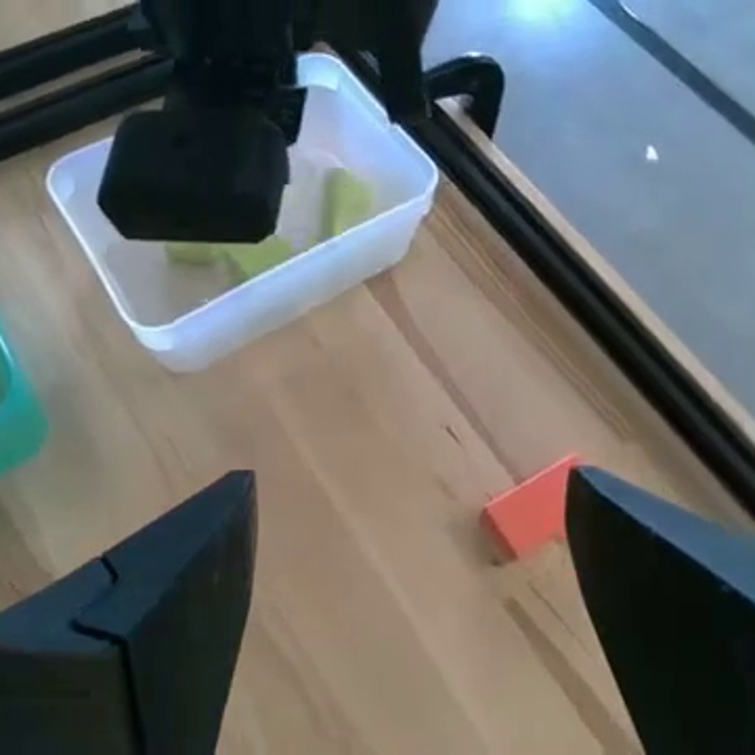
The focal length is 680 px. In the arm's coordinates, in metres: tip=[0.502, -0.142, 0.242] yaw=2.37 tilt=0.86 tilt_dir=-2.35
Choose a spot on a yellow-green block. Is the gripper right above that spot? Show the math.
Yellow-green block: pixel (349, 196)
Where the gripper would land: (371, 663)
Error right in the image ≈ -0.012 m
Error up in the image ≈ 0.284 m
Image right, in the arm's axes = (cos(yaw), sin(yaw)) = (cos(2.37), sin(2.37)) = (-0.717, 0.697)
Image up, in the arm's axes = (-sin(yaw), cos(yaw)) = (-0.697, -0.717)
Move = error right · image right + error up · image up = -0.012 · (-0.717, 0.697) + 0.284 · (-0.697, -0.717) = (-0.189, -0.212) m
Goal = tip + move = (0.502, -0.142) + (-0.189, -0.212) = (0.313, -0.354) m
Distance to move = √((-0.189)² + (-0.212)²) = 0.284 m
Lined up (within 0.02 m)? 0.284 ≥ 0.02, so no
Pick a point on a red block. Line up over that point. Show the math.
Red block: pixel (525, 512)
Where the gripper would land: (371, 663)
Error right in the image ≈ 0.079 m
Error up in the image ≈ 0.070 m
Image right, in the arm's axes = (cos(yaw), sin(yaw)) = (cos(2.37), sin(2.37)) = (-0.717, 0.697)
Image up, in the arm's axes = (-sin(yaw), cos(yaw)) = (-0.697, -0.717)
Move = error right · image right + error up · image up = 0.079 · (-0.717, 0.697) + 0.070 · (-0.697, -0.717) = (-0.105, 0.005) m
Goal = tip + move = (0.502, -0.142) + (-0.105, 0.005) = (0.397, -0.137) m
Distance to move = √((-0.105)² + 0.005²) = 0.105 m
Lined up before moving (within 0.02 m)? 0.105 ≥ 0.02, so no
